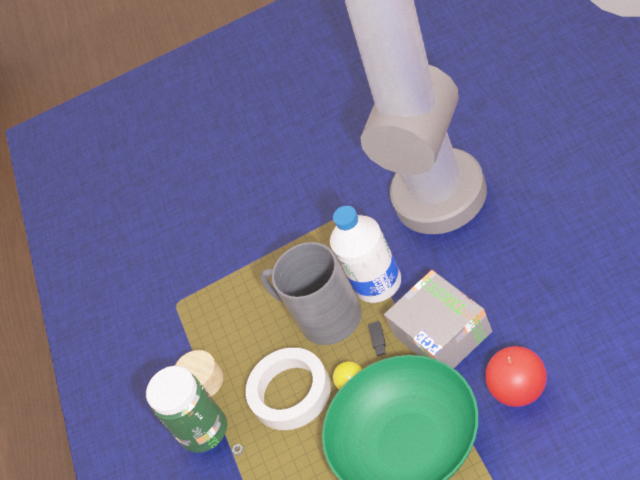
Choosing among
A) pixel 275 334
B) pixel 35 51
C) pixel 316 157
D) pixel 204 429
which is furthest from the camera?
pixel 35 51

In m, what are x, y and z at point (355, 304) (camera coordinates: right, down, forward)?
(0.047, 0.085, 1.649)

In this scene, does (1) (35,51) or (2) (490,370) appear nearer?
(2) (490,370)

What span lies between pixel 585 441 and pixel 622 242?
0.29 meters

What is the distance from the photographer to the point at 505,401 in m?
1.49

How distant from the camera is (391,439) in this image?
1539 millimetres

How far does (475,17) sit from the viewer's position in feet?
6.36

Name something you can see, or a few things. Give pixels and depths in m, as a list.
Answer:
- USB stick (377,338): 1.630 m

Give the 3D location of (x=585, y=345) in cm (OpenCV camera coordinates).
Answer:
(32.6, 13.0, 153.7)

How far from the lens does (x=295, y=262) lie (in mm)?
1645

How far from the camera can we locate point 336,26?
79.82 inches

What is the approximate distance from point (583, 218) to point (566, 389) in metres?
0.26

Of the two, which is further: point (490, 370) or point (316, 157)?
point (316, 157)

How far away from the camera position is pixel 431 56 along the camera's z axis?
1918 mm

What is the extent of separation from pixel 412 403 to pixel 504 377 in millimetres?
139

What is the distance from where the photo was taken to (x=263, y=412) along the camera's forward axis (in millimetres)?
1598

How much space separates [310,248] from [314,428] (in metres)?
0.23

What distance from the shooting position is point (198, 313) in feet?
5.78
